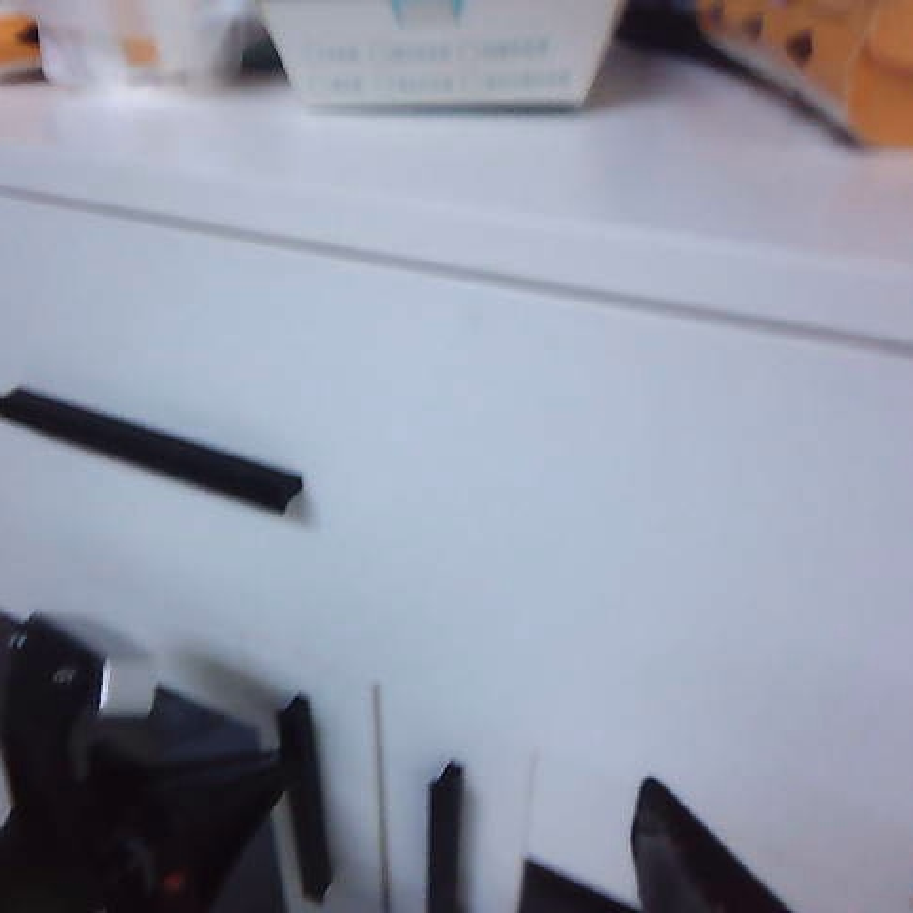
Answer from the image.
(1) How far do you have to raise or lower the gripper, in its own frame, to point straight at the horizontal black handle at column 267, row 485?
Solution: Down: 9.1 cm.
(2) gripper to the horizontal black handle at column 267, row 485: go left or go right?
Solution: Left.
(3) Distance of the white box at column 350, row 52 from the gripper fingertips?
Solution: About 27.7 cm.
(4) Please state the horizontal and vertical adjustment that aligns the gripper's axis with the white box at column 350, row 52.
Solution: Left: 0.4 cm, up: 4.2 cm.
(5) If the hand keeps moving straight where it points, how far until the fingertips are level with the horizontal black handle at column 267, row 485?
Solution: About 19.7 cm.
